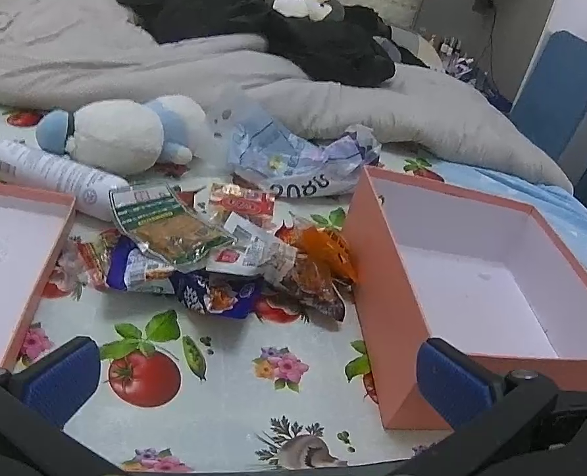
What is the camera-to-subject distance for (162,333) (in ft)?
1.619

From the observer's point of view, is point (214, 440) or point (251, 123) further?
point (251, 123)

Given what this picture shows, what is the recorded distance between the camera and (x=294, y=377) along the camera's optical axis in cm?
49.3

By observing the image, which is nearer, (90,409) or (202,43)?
(90,409)

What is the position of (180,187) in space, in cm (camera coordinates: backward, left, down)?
(-71.8, 16.7, -7.5)

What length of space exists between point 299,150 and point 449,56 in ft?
5.861

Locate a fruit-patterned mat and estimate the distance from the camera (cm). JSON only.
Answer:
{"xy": [235, 375], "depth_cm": 47.5}

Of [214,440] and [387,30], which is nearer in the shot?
[214,440]

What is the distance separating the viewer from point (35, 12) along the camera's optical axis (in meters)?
1.024

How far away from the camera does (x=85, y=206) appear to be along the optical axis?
0.585 meters

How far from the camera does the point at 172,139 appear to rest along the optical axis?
703 millimetres

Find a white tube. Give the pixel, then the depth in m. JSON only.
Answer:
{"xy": [57, 174], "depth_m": 0.579}

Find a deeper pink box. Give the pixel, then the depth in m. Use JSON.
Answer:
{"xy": [491, 289], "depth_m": 0.721}

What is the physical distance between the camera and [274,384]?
1.568 feet

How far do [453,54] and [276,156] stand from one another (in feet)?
6.155

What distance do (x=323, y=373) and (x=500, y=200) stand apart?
0.416 m

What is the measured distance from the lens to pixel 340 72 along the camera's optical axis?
1.063 meters

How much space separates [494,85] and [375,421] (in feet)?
7.039

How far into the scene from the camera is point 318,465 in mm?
409

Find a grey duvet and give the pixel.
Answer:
(129, 46)

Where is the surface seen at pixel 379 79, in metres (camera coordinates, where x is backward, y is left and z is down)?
(-1.151, -0.213, -0.386)
